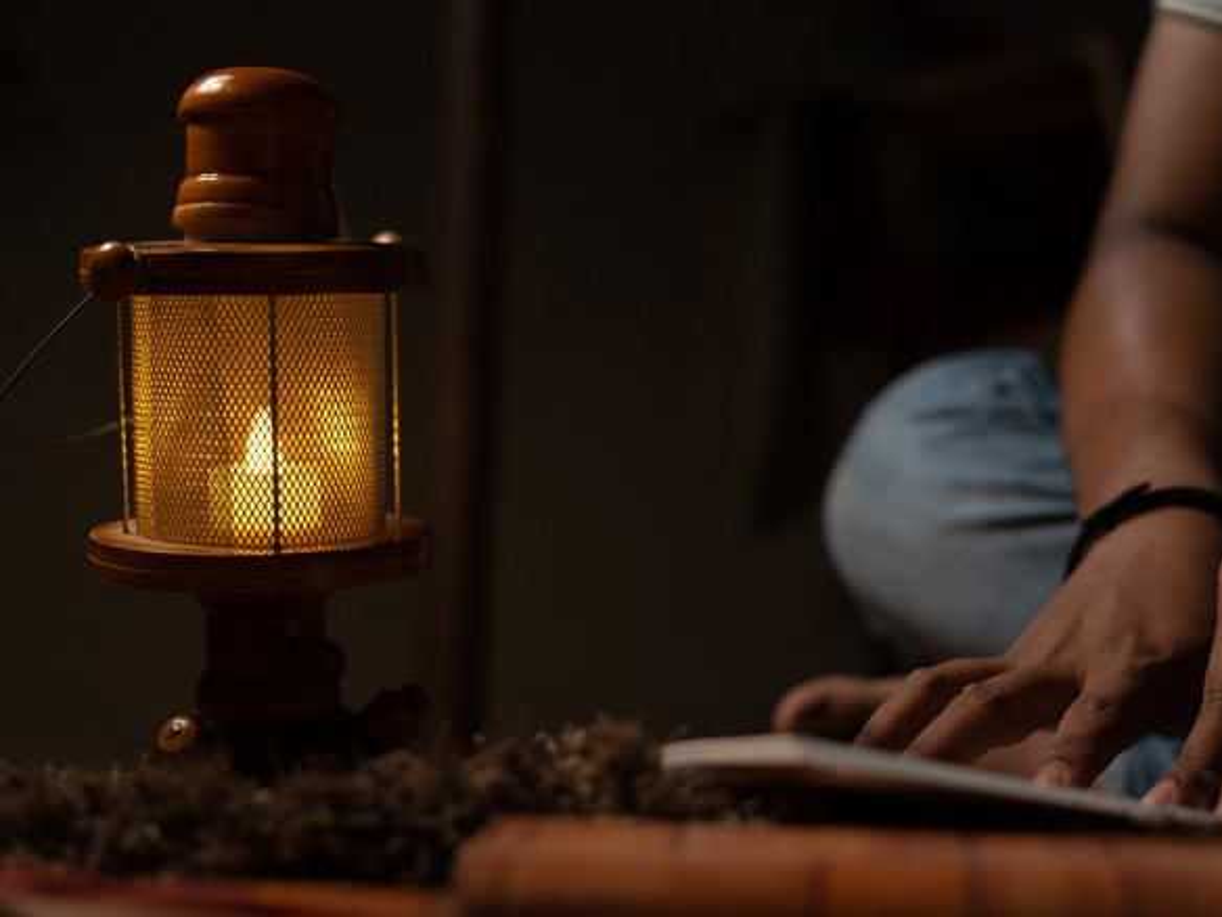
**Tell me if the candle inside lantern at column 268, row 490 would slide into a 23 millimeters opening without touching the sides.
A. No B. Yes**
A.

**Need the farther of the candle inside lantern at column 268, row 490 and the open book at column 913, row 784 from the camera.
A. the candle inside lantern B. the open book**
A.

**Give me the longest visible dimension of the oil lamp at column 262, row 419.
A. 737 millimeters B. 256 millimeters C. 434 millimeters**
B.

